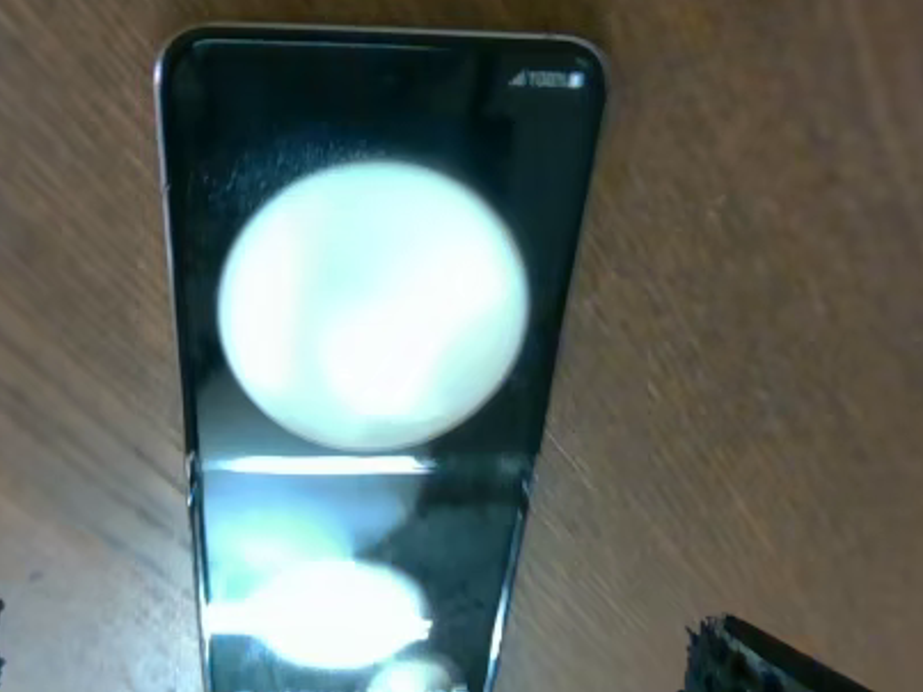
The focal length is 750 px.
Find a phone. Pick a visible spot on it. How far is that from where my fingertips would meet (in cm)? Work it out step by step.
Where the fingertips would meet: pixel (349, 651), depth ≈ 9.5 cm
Phone: pixel (379, 150), depth ≈ 12.4 cm
Forward = object depth - fingertip depth = 12.4 - 9.5 = 2.9 cm
Right of the fingertips ≈ 0.5 cm
Down from the fingertips ≈ -7.4 cm
Distance = √(forward² + right² + down²) = √(2.9² + 0.5² + (-7.4)²) = 8.0 cm
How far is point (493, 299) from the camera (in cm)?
13.7
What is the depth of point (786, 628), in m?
0.196
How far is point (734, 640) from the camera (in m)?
0.087
